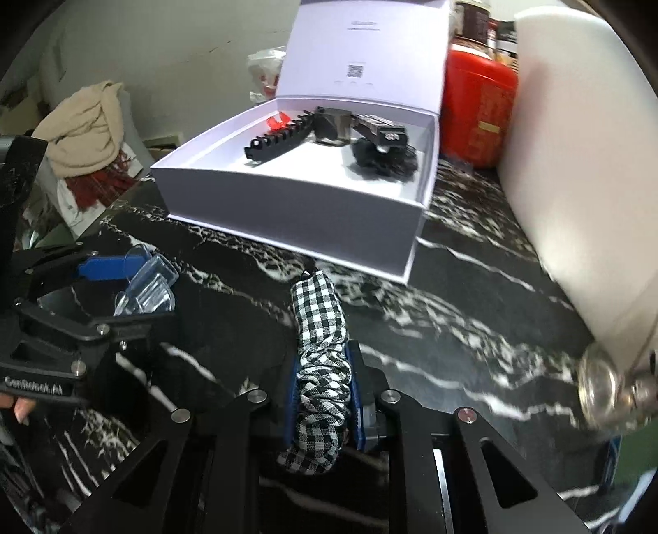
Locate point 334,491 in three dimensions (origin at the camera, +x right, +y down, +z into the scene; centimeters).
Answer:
(0.5, 9.7, 8.7)

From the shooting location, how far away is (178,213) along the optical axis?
0.207 meters

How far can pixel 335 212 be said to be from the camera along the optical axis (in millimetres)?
139

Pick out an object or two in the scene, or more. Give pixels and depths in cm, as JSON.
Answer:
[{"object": "black-and-white checked fabric scrunchie", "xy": [321, 353], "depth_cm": 9.7}, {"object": "black marble tabletop", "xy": [473, 296], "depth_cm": 15.1}, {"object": "open white box", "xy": [296, 206], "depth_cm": 14.6}]

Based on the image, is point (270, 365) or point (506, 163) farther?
point (506, 163)

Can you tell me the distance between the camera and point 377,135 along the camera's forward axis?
182 mm

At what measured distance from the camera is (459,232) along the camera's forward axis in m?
0.190

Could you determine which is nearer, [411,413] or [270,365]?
[411,413]

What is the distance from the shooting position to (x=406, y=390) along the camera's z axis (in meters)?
0.117

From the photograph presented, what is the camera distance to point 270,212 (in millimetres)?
159

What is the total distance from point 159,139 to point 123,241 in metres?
0.891

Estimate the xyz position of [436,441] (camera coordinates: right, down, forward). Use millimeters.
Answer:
(36, 51, 62)

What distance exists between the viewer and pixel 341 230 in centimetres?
14.7

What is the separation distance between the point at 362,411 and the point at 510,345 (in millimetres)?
121

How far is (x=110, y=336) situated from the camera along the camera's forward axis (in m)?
0.083

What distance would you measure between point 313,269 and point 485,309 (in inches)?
4.72

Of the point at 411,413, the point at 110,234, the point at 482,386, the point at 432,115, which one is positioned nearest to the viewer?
the point at 411,413

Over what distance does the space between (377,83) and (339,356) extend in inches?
12.56
